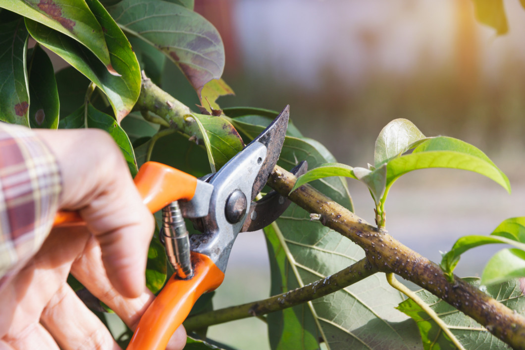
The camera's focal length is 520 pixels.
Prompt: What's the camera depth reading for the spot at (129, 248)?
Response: 20.8 centimetres

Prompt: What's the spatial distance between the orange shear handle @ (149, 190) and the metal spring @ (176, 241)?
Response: 3.2 centimetres

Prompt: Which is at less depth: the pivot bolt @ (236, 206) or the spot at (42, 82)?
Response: The pivot bolt @ (236, 206)

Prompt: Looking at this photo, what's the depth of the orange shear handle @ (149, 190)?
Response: 23.2 centimetres

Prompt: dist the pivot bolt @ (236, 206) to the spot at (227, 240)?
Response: 2.0 centimetres

